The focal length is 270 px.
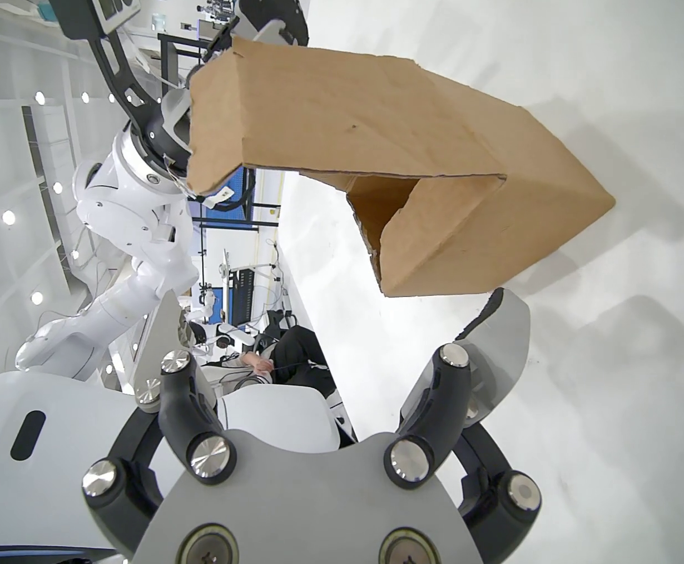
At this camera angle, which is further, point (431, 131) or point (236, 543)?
point (431, 131)

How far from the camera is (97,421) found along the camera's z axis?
35.3 centimetres

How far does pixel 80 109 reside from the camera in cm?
334.3

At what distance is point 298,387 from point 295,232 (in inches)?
13.25

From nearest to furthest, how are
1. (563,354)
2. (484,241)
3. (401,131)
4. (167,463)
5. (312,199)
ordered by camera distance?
(401,131) → (484,241) → (563,354) → (167,463) → (312,199)

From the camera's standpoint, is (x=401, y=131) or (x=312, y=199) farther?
(x=312, y=199)

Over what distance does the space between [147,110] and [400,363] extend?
1.063ft

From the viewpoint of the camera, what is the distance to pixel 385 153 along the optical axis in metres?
0.079

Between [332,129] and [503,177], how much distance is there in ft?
0.188

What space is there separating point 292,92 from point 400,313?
8.37 inches

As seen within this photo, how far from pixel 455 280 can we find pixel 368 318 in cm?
18.6

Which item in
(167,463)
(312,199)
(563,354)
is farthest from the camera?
(312,199)

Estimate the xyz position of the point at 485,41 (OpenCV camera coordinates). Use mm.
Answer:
(95, -158, 164)

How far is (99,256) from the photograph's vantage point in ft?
13.440

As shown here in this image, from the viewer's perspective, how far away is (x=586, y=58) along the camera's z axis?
0.114m

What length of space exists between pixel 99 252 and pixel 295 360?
488.5 centimetres

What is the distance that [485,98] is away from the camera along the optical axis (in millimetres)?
123

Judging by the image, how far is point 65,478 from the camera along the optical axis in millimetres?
287

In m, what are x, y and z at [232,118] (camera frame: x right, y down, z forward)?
(-0.034, -0.050, 0.076)

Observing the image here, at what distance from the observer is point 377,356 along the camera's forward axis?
30.1 centimetres

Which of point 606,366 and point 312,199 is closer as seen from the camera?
point 606,366

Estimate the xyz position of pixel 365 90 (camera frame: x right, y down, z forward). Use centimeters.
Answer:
(0.8, -6.9, 9.3)

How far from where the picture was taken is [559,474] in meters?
0.133
